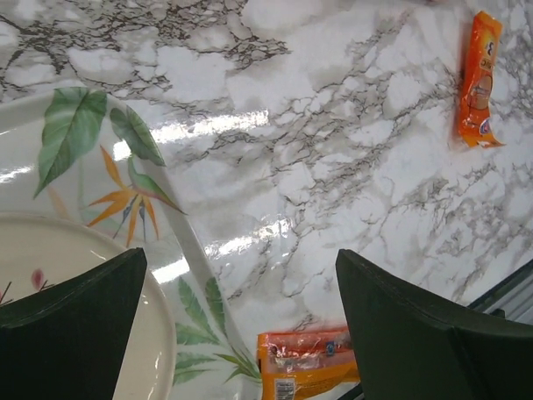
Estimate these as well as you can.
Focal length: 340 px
If this image were rotated 180 degrees, which side of the orange pack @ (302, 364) would the gripper be on, left or right?

right

To remove the part of the tray @ (70, 153) from the shot by discarding one half, left or right, which half goes?

left

When adding a border on one side to centre the tray @ (70, 153), which side is left without a border, right or left?

right

